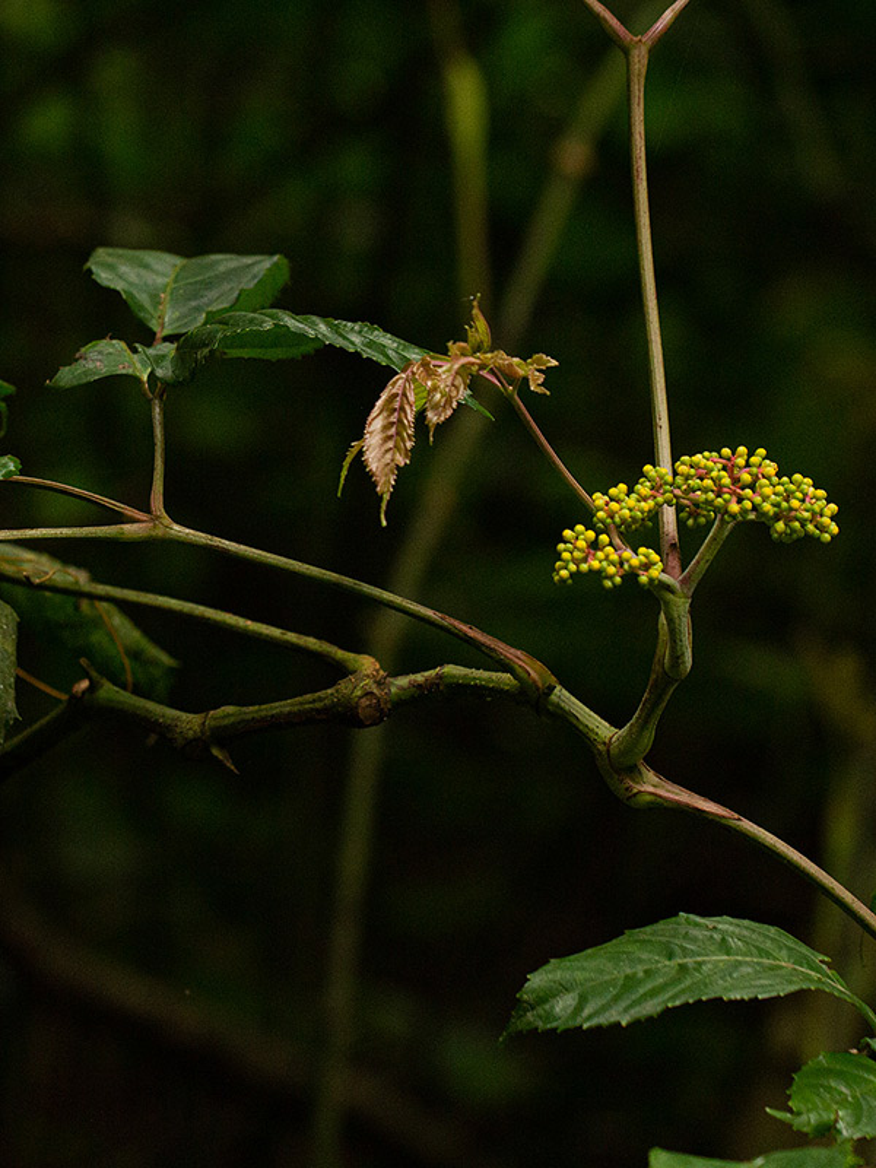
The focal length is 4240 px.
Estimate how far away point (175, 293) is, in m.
1.221
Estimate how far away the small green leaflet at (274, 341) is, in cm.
115.3
